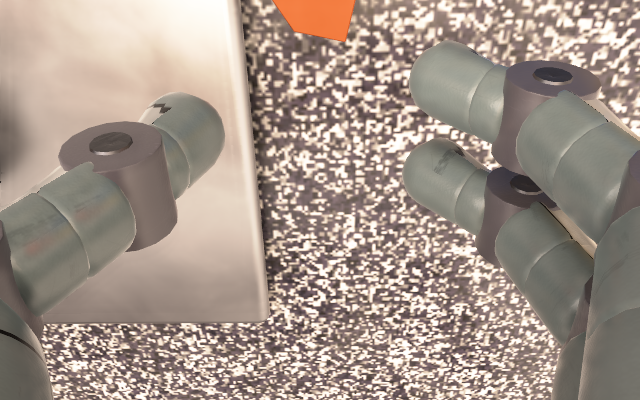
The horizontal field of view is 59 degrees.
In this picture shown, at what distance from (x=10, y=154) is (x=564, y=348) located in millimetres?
300

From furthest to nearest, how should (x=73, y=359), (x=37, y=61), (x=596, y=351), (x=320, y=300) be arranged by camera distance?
(x=73, y=359) → (x=320, y=300) → (x=37, y=61) → (x=596, y=351)

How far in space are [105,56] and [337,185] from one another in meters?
0.14

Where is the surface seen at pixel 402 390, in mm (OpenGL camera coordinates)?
(65, -151, -450)

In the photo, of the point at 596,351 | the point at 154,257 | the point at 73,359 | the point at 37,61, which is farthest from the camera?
the point at 73,359

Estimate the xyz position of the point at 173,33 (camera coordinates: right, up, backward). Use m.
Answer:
(-0.068, 0.077, -0.265)

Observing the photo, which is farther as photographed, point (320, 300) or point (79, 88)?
point (320, 300)

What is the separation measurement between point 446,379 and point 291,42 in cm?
29.1

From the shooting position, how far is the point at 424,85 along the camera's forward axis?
0.371 ft

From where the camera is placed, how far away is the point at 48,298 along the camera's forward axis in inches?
3.50

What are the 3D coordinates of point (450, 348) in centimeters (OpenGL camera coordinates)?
(9.6, -11.0, -42.0)

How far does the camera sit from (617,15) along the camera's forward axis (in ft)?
0.91

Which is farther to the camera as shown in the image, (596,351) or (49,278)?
(49,278)

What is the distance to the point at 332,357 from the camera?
16.82 inches

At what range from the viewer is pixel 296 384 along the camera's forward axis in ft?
1.47

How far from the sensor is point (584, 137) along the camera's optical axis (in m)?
0.09

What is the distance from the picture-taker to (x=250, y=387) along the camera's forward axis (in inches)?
17.69

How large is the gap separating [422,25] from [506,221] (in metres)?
0.19

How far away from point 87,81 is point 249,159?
0.09m

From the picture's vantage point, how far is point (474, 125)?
0.11 meters

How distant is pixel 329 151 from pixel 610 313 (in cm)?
26.6

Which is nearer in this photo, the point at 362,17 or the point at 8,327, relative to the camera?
the point at 8,327

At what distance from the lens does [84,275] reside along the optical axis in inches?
3.71
